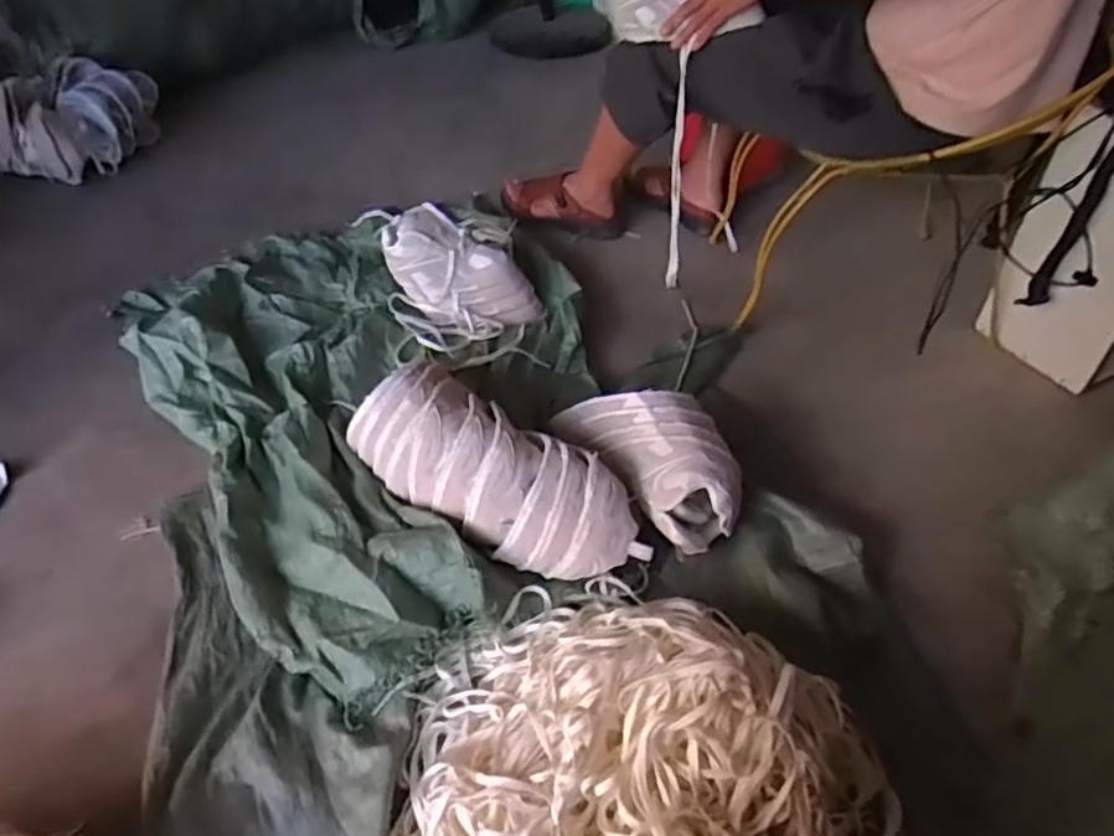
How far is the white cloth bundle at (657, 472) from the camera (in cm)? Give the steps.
Endpoints: (585, 400), (729, 536)
Actual size ~ 26.8 cm
Size in pixels = sqrt((729 - 585)**2 + (536 - 400)**2) = 198 px
Focal length ~ 770 px
Depth = focal length * actual size / size in pixels = 770 * 26.8 / 198 = 104.2 cm
